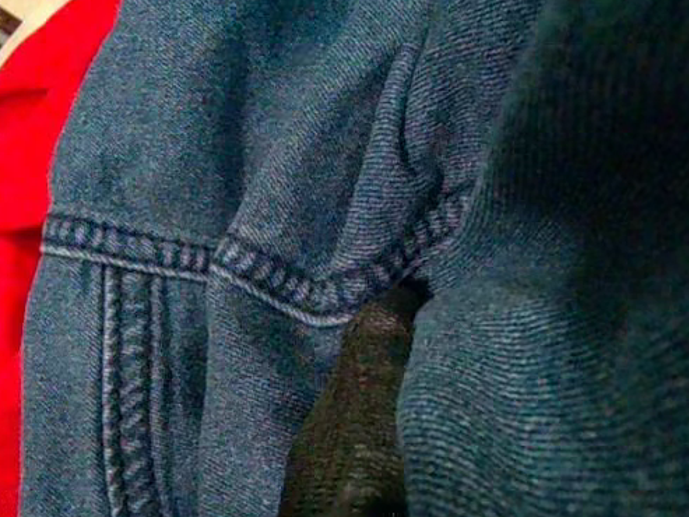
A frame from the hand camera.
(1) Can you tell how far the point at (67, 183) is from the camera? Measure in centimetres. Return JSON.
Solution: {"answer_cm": 11.9}
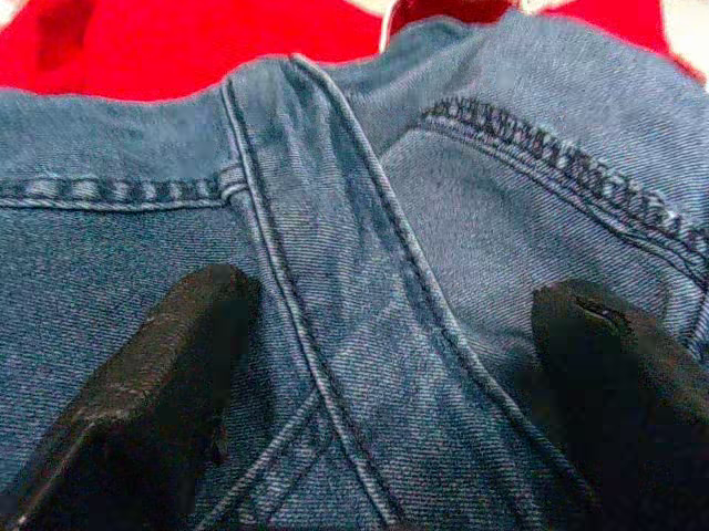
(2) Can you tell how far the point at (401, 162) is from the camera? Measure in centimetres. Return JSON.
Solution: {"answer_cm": 12.0}
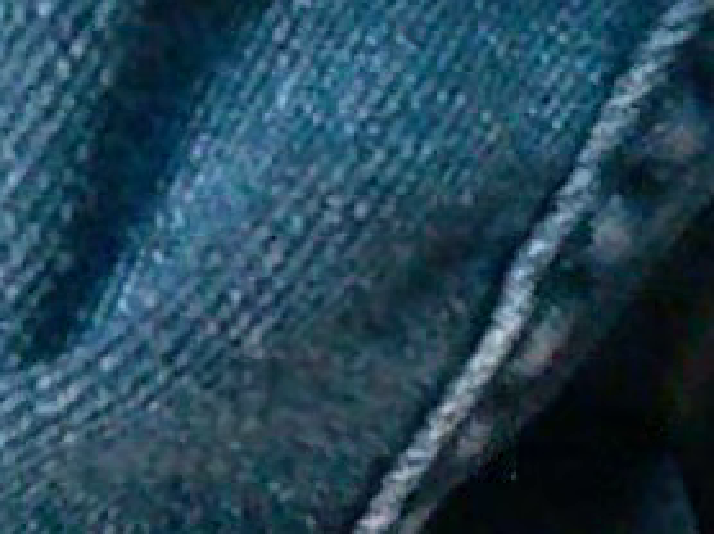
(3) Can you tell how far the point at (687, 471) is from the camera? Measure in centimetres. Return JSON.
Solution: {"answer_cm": 9.7}
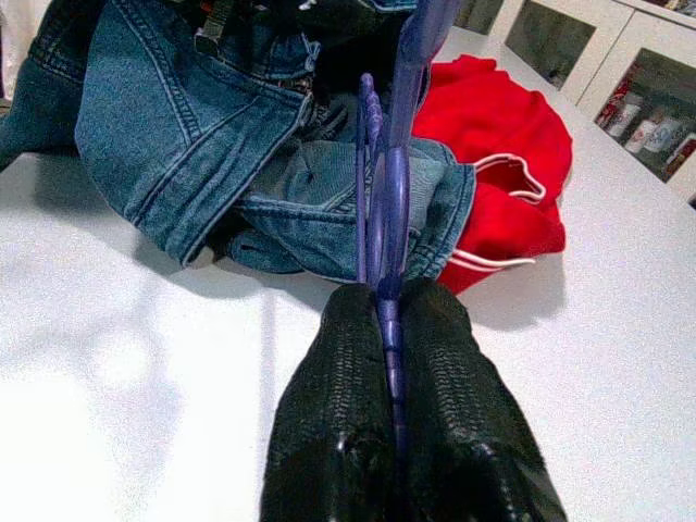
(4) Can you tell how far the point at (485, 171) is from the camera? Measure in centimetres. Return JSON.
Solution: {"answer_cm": 34.2}
